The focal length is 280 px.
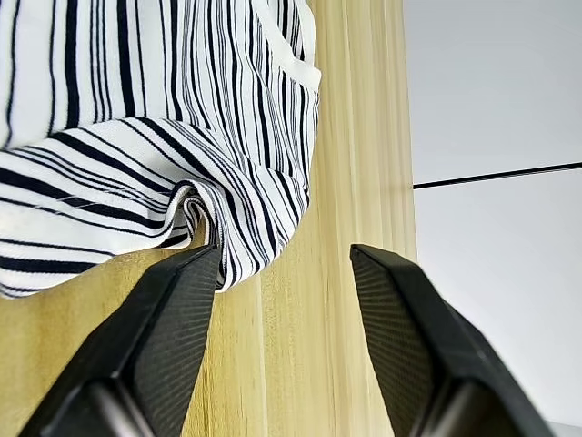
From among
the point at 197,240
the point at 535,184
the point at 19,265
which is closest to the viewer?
the point at 19,265

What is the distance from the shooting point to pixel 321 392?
24.2 centimetres

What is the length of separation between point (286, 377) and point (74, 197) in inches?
6.81

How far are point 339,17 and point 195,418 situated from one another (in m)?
0.423

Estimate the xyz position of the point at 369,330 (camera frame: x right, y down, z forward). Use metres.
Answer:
(0.025, 0.030, 0.086)

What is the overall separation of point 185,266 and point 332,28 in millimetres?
352

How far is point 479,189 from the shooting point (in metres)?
0.902

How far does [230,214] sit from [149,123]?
50mm

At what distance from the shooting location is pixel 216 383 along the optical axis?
0.467 ft

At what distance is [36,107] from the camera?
8.2cm

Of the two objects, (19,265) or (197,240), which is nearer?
(19,265)

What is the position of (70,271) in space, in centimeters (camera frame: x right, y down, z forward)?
(-6.6, 1.1, 8.3)

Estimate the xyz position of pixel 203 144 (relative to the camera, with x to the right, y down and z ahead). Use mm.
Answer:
(-41, -42, 130)

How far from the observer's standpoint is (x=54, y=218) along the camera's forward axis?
80 millimetres

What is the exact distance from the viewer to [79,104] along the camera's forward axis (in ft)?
0.304

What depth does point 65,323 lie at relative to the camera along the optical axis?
87 millimetres

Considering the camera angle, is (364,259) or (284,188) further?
(284,188)

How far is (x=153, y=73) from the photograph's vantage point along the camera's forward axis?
11.7 centimetres

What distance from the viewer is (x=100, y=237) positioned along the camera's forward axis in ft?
0.297

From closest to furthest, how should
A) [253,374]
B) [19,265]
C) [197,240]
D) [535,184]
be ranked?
[19,265], [197,240], [253,374], [535,184]

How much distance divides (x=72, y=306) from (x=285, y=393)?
0.155 m

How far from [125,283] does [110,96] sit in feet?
0.227

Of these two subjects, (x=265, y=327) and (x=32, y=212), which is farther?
(x=265, y=327)
